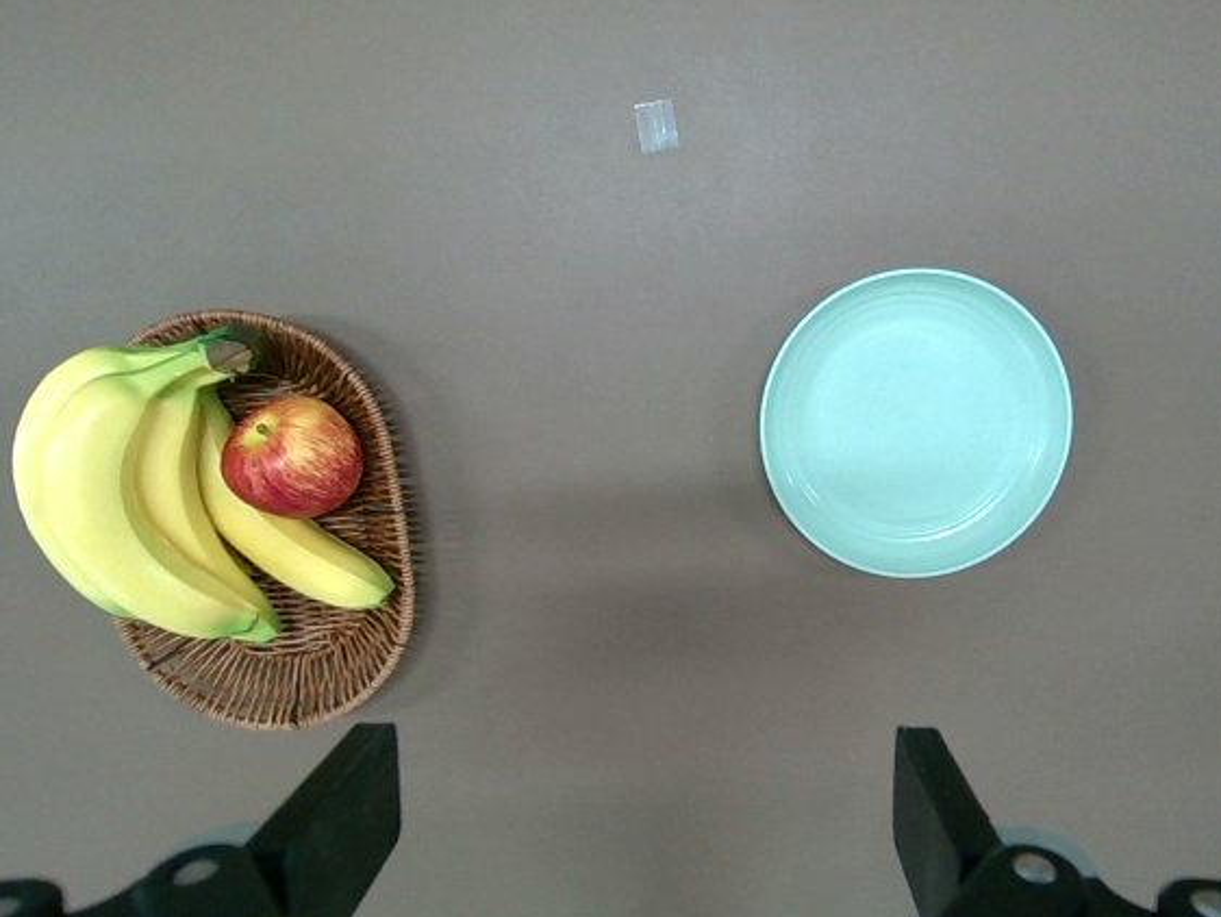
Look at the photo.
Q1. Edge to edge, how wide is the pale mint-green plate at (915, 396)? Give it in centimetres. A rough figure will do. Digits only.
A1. 20

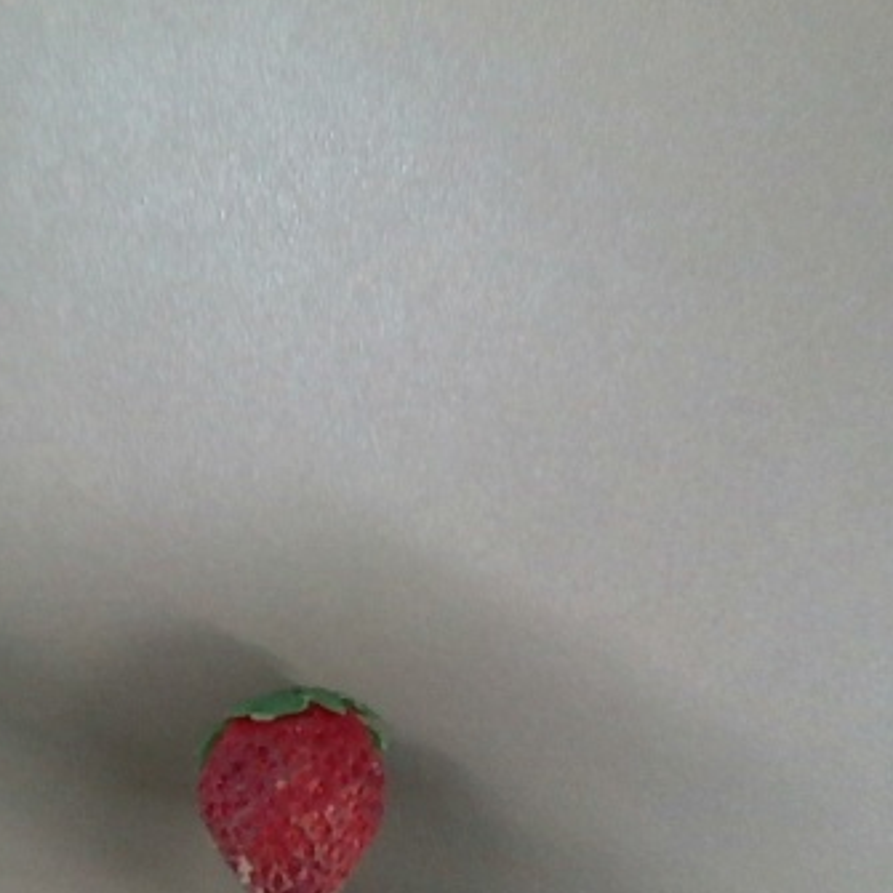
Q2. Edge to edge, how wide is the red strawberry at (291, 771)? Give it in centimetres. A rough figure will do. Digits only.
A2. 3

